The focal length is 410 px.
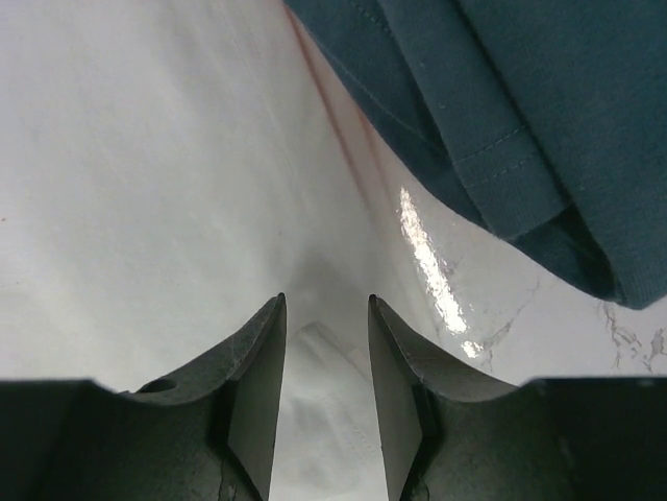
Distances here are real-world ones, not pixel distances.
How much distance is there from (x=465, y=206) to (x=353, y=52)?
0.152ft

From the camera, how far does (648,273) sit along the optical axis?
8.0cm

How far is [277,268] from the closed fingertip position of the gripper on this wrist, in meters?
0.027

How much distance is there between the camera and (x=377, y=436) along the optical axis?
0.592ft

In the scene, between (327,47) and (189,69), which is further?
(189,69)

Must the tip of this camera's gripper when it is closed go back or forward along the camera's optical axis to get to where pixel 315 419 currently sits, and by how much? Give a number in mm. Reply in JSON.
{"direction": "forward", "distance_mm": 30}

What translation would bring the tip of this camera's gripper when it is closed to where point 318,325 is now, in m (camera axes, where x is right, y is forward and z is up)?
(-0.003, 0.018, -0.009)

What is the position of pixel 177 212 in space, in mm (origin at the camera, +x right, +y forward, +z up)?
(-59, 157, 15)

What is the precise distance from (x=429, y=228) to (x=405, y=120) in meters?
0.063

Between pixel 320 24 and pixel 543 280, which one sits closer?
pixel 320 24

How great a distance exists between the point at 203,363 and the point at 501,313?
0.123m

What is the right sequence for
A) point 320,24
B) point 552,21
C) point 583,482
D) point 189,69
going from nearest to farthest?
point 583,482, point 552,21, point 320,24, point 189,69

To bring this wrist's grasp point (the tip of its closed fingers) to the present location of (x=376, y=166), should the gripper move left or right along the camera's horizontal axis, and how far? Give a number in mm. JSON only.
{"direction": "right", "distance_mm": 19}

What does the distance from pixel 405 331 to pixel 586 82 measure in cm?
6.9

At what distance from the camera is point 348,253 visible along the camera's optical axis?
0.159 meters

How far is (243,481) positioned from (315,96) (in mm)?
120

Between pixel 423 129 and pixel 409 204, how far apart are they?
5.6 centimetres

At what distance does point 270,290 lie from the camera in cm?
16.4

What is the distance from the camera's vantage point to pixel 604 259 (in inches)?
3.47

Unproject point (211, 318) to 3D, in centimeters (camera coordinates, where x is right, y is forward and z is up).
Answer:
(-5.0, 16.8, -2.8)

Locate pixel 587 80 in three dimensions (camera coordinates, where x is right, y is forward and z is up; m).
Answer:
(0.046, 0.073, 0.031)

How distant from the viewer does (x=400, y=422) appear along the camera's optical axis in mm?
84

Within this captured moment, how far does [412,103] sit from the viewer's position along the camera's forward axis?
3.82 inches

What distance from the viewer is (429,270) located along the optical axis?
160 millimetres

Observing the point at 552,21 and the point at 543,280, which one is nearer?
the point at 552,21

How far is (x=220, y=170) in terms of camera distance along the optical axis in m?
0.153

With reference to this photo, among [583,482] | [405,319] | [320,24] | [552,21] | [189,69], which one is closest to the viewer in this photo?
[583,482]
